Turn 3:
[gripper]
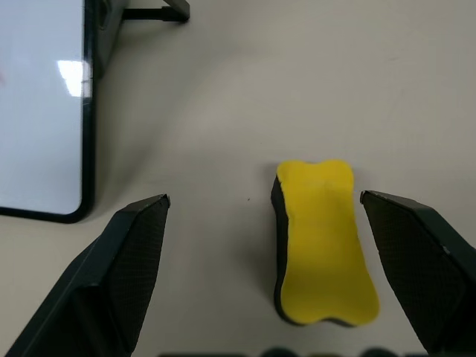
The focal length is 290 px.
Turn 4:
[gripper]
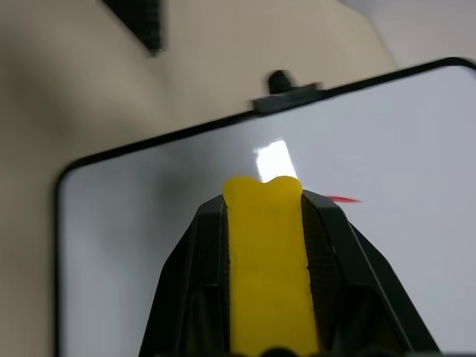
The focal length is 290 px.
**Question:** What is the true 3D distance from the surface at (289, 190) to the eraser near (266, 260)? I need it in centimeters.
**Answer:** 2.5

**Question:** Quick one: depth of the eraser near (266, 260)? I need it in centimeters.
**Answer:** 8.0

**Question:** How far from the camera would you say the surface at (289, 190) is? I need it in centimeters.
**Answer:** 9.4

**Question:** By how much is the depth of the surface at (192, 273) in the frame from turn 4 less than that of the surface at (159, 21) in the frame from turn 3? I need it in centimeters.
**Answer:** 10.5

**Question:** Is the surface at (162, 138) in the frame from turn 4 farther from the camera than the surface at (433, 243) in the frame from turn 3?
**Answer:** yes

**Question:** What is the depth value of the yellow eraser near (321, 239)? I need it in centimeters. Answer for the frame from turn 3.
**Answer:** 11.7

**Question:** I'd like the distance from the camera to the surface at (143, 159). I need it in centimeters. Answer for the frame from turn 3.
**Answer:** 14.7

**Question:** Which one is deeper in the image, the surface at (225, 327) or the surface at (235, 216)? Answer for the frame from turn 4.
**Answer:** surface at (235, 216)

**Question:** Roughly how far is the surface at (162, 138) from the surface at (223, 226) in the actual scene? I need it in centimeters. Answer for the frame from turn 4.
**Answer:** 7.5

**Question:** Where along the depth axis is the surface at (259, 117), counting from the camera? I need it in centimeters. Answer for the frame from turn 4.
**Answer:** 13.9

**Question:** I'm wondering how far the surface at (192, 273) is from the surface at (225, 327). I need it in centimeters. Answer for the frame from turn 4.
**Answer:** 1.4

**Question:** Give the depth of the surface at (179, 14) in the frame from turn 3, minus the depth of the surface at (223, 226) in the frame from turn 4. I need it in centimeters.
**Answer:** 8.6

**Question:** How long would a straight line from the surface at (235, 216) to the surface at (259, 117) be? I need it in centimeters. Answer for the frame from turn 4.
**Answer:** 6.6

